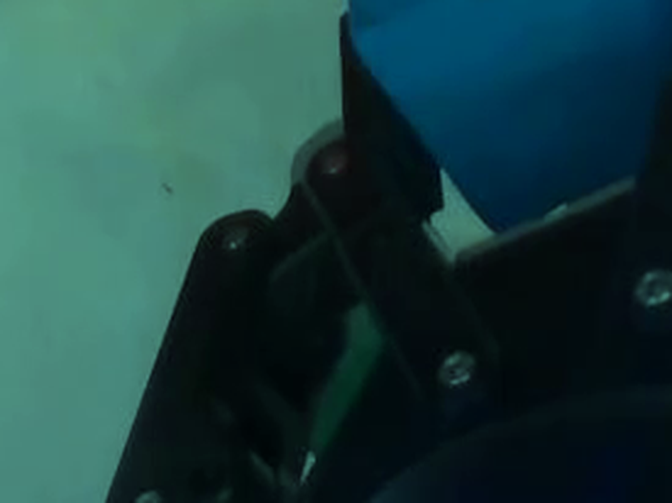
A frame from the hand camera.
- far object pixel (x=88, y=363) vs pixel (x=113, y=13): pixel (x=88, y=363)
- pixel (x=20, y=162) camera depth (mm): 461
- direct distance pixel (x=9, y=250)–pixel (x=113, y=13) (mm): 93
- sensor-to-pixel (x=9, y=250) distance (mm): 479
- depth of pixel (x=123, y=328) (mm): 495
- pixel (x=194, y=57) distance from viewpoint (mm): 441
